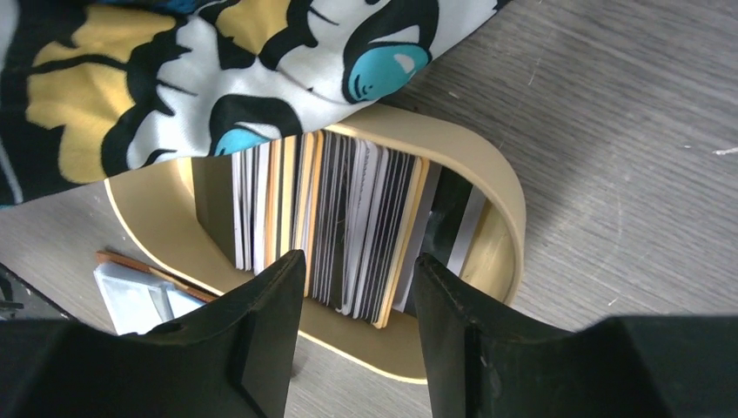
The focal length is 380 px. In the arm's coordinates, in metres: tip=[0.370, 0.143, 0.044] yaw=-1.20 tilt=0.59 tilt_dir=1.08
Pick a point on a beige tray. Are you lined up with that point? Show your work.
Beige tray: at (150, 192)
Spot straight below the gripper: (364, 250)
Error right in the image ≈ -0.124 m
Error up in the image ≈ 0.005 m
Image right, in the arm's axes = (cos(yaw), sin(yaw)) = (cos(-1.20), sin(-1.20)) = (0.362, -0.932)
Image up, in the arm's axes = (-sin(yaw), cos(yaw)) = (0.932, 0.362)
Move = error right × image right + error up × image up = -0.124 × (0.362, -0.932) + 0.005 × (0.932, 0.362) = (-0.040, 0.117) m
Goal = tip + move = (0.370, 0.143) + (-0.040, 0.117) = (0.330, 0.260) m
Length of the move = √((-0.040)² + 0.117²) = 0.124 m
Lined up (within 0.02 m)? 0.124 ≥ 0.02, so no
